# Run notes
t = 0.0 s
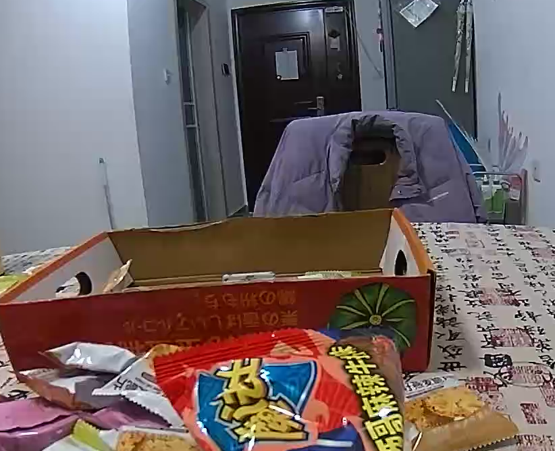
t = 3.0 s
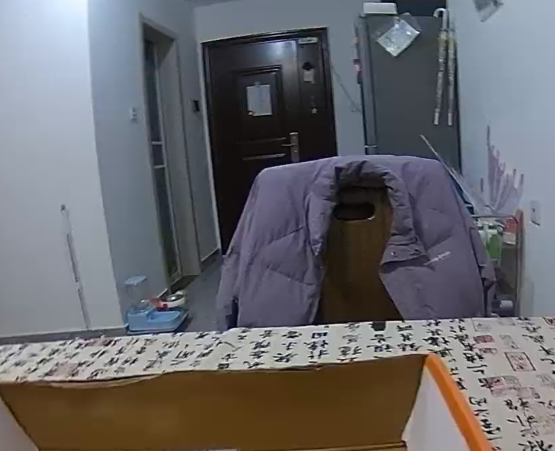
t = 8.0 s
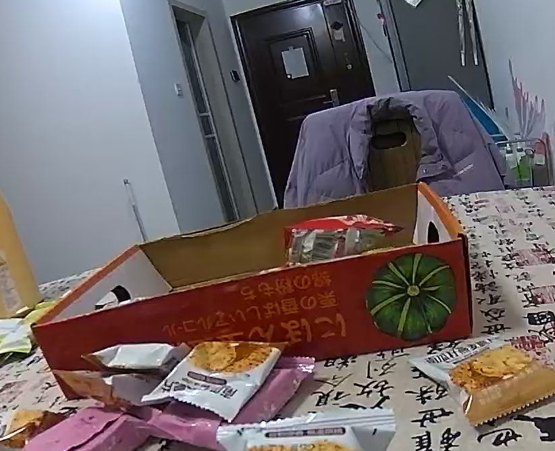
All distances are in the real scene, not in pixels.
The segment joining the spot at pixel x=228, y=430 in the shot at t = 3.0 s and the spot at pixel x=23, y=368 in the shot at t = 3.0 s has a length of 36 cm.
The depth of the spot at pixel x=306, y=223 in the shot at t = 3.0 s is 111 cm.
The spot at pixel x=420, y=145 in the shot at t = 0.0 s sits 127 cm from the camera.
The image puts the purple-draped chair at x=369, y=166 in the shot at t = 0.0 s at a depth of 132 cm.
